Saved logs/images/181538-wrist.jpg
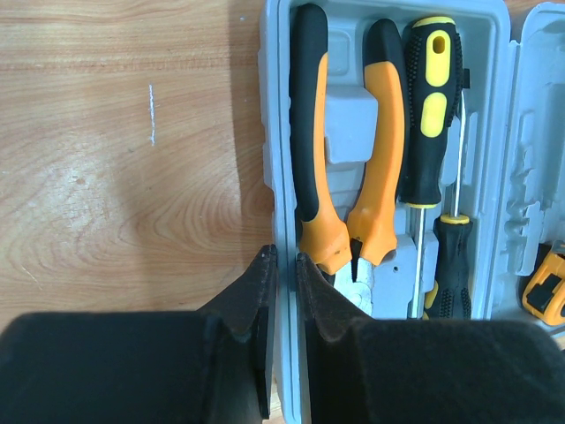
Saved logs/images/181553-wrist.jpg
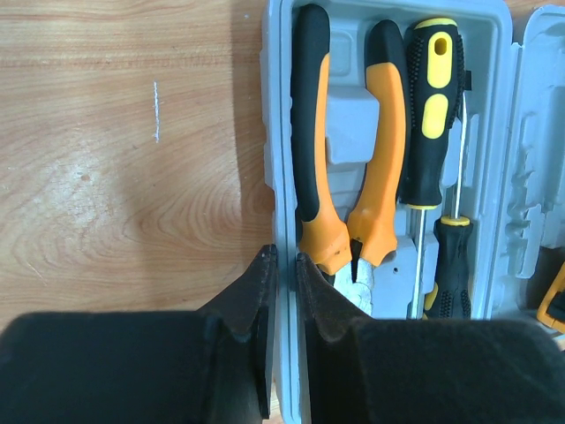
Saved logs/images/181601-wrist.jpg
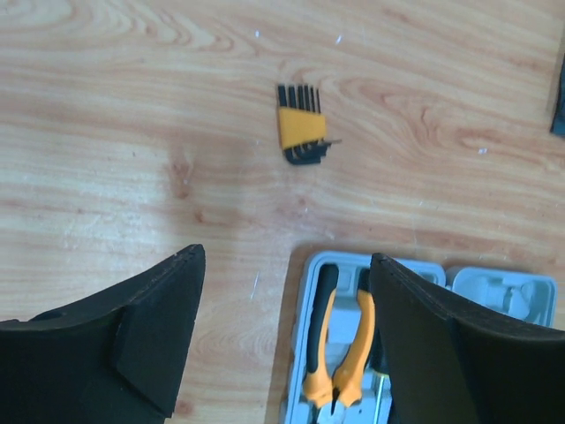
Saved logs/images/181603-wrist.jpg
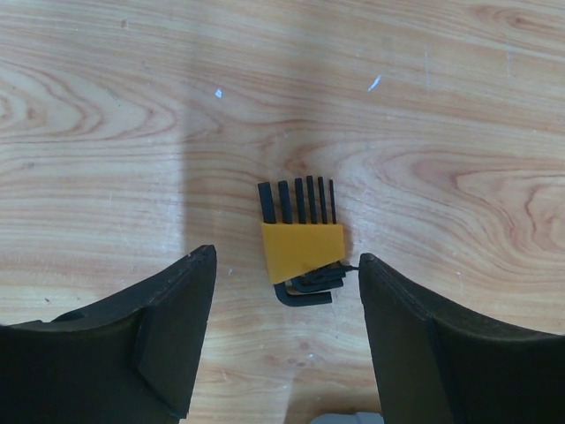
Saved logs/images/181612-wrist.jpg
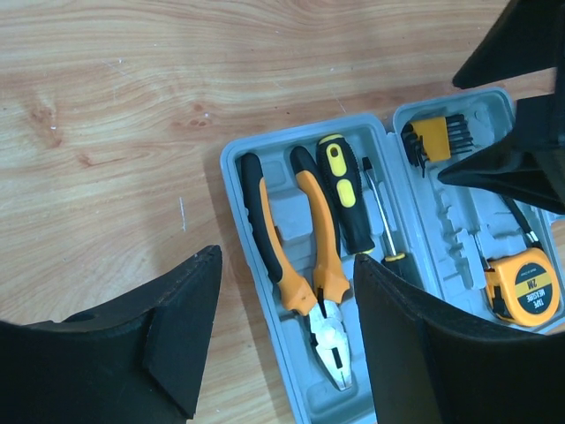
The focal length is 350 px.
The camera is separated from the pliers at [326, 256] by 227 mm.
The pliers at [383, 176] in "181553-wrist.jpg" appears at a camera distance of 153 mm.
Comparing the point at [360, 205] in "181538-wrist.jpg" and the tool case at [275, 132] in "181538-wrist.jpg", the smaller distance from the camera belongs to the tool case at [275, 132] in "181538-wrist.jpg".
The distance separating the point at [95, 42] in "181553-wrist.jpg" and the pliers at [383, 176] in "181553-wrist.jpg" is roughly 124 mm.
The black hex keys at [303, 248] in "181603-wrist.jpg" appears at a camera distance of 153 mm.
